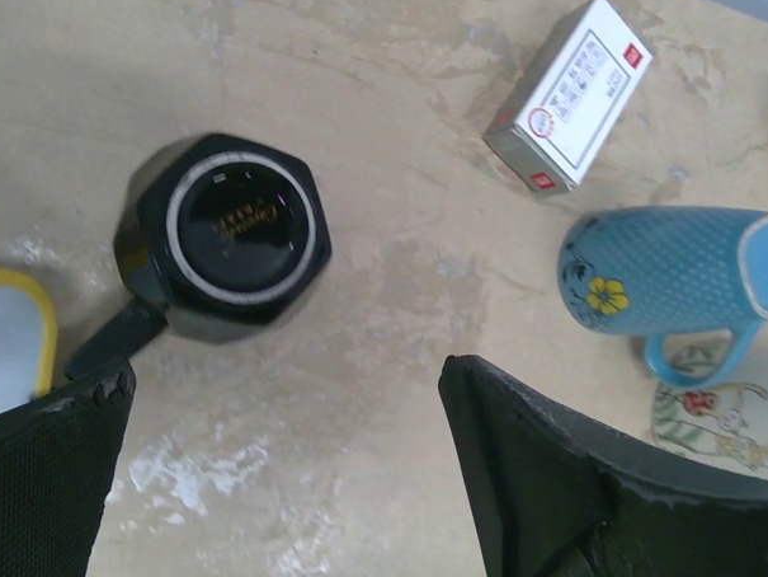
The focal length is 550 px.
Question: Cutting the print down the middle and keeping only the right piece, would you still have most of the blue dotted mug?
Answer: yes

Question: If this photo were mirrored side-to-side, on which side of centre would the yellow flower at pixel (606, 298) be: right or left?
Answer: left

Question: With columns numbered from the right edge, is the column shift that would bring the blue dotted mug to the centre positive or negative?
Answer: positive

